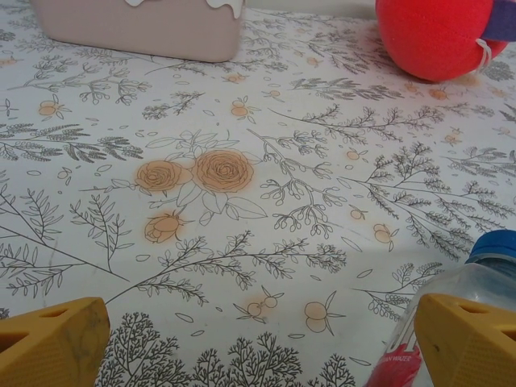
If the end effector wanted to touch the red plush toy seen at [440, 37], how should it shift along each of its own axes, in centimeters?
15.0 to the right, 7.7 up, 22.4 forward
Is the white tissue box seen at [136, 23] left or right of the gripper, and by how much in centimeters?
10.3 to the left
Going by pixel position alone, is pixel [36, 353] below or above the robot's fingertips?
below
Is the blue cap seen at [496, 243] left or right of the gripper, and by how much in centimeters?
11.5 to the right
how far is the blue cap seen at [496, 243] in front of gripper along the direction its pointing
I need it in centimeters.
5.9
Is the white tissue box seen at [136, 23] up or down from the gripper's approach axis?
up
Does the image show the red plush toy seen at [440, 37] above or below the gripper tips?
above
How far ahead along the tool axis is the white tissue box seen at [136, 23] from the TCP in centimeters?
22.8
